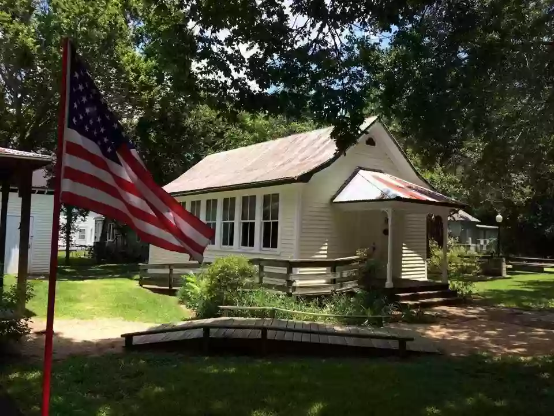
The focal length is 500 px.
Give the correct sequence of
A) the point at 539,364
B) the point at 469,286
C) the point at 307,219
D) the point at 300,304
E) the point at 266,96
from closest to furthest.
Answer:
the point at 539,364, the point at 266,96, the point at 300,304, the point at 307,219, the point at 469,286

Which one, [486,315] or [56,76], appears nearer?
[486,315]

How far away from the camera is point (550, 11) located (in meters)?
10.7

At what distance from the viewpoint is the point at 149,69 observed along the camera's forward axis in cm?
2370

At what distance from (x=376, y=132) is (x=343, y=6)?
26.9ft

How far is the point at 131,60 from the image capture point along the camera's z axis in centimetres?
2280

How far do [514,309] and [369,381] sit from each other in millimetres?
9657

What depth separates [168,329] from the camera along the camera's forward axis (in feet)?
28.7

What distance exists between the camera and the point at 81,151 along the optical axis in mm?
4172

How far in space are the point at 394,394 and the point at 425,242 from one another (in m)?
12.8

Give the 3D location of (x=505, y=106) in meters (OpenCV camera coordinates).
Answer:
(5.93, -2.63, 12.99)

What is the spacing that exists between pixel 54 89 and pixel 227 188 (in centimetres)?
957

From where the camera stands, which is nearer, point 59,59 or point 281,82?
point 281,82

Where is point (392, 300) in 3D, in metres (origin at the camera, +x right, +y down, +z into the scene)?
(3.16, 2.53, 13.73)

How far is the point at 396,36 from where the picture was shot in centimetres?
945

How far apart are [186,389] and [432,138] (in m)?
9.70

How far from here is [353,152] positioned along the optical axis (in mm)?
16406

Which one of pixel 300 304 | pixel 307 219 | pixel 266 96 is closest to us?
pixel 266 96

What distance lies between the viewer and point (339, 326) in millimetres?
10406

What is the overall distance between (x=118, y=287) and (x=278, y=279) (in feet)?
21.5

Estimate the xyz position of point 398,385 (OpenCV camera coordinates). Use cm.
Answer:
(156, 227, 641)

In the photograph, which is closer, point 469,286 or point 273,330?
point 273,330

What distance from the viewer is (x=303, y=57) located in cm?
888
